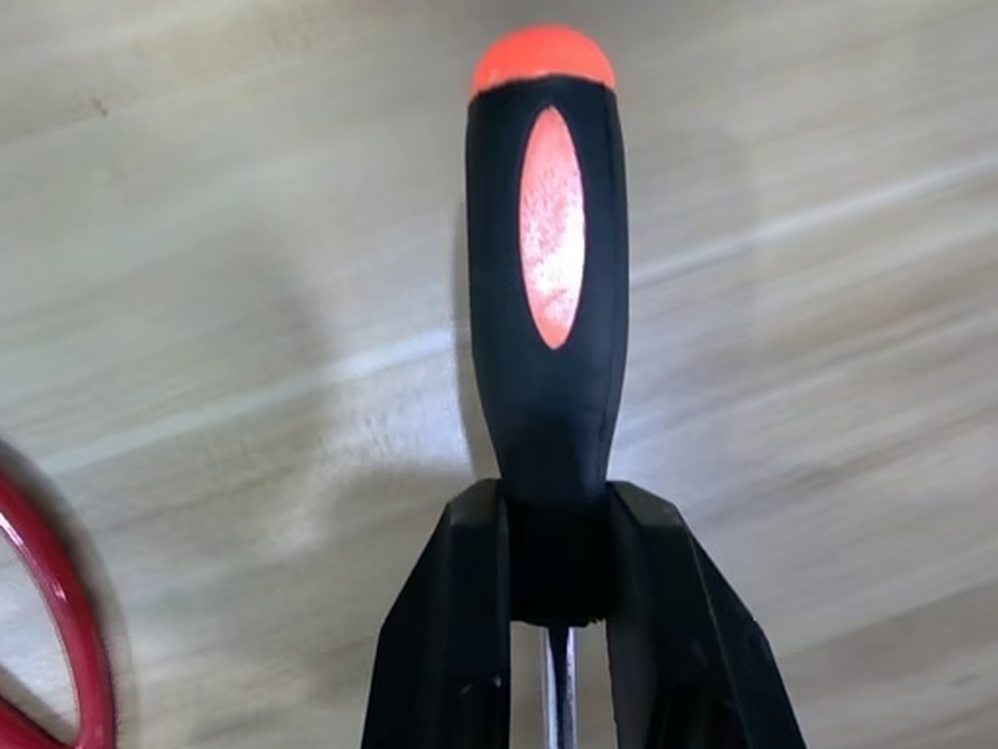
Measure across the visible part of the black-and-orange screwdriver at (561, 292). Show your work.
Actual size ≈ 2.3 cm
Edge pixels: (471, 295), (628, 290)
Apparent size = √((628 - 471)² + (295 - 290)²) = 157 px
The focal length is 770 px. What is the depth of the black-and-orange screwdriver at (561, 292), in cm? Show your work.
Depth = focal length · actual size / apparent size = 770 · 2.3 / 157 = 11.3 cm
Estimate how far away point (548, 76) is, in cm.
10.6
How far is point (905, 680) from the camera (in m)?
0.14
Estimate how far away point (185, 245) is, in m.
0.15
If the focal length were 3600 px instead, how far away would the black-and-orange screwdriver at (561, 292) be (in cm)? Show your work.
Depth = focal length · actual size / apparent size = 3600 · 2.3 / 157 = 52.7 cm
